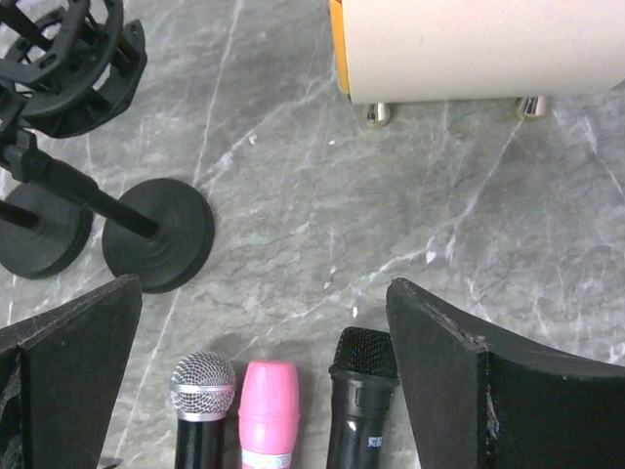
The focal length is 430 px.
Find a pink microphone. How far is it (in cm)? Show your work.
Pixel: (268, 410)
Edges: (238, 414), (299, 414)
Apparent size = 299 - 238 = 61 px
Actual size: about 4.3 cm
Distance = focal length * actual size / apparent size = 430 * 4.3 / 61 = 30.3 cm
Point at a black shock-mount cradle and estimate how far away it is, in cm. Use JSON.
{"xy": [40, 88], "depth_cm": 22.1}
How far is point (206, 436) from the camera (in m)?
0.305
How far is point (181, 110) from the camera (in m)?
0.438
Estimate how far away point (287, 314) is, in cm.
35.4
